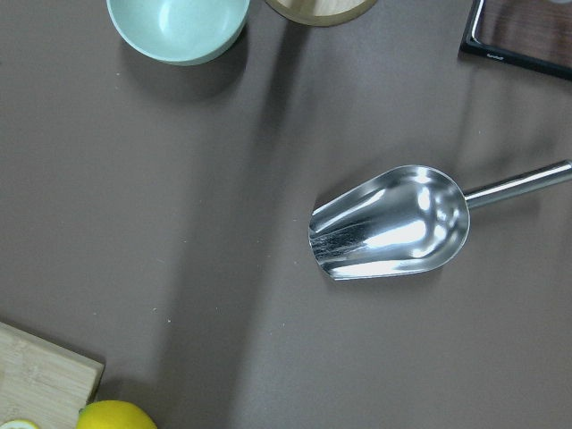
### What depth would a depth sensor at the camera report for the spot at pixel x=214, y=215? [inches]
It's 16.8 inches away.

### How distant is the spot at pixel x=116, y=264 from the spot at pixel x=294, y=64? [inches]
The distance is about 10.9 inches.

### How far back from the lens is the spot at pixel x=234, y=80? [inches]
Depth: 16.8 inches.

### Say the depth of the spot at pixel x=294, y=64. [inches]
It's about 16.7 inches away.

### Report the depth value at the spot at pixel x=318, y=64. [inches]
It's about 16.7 inches away.

